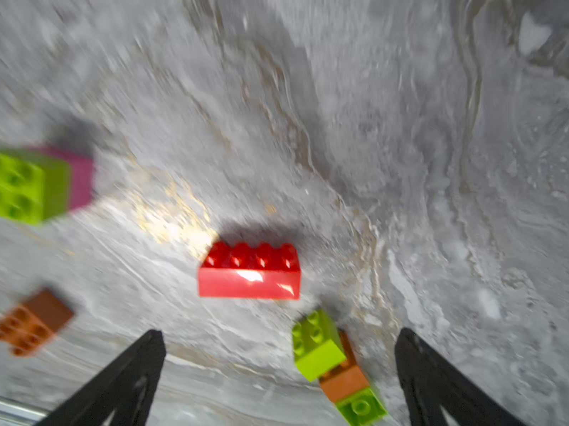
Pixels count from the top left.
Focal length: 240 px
Give me the side offset to the orange plastic brick at (36, 320), measured from the fingertips. A rough figure will do.
Left by 18 centimeters.
Tell me if the lime brick at (318, 348) is further right than the fingers. Write 1 for yes and 0 for no.
1
Quick check: fingertips to the lime brick at (318, 348), along the approach axis, how far? A rough figure will do.
5 centimeters.
Seen from my wrist camera, is the lime brick at (318, 348) above or below my line, and how far? A rough figure will do.
Down by 7 centimeters.
I need the approach-axis distance from the fingertips to the orange plastic brick at (36, 320). A rough figure will do.
6 centimeters.
